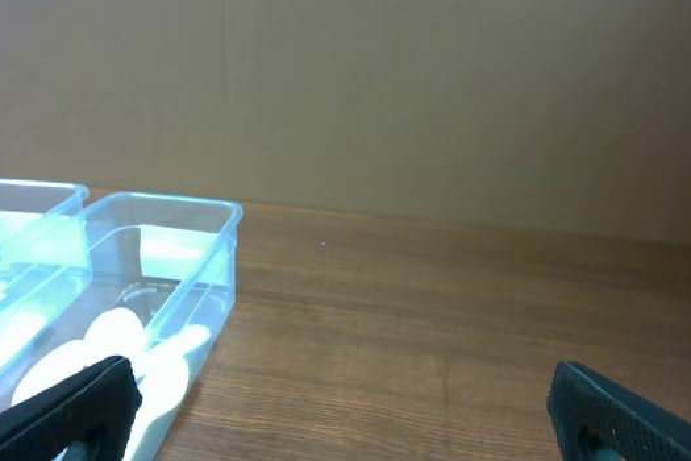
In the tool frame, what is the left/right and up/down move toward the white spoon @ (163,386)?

12.9 cm left / 16.2 cm down

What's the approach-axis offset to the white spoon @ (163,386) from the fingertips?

15.5 cm

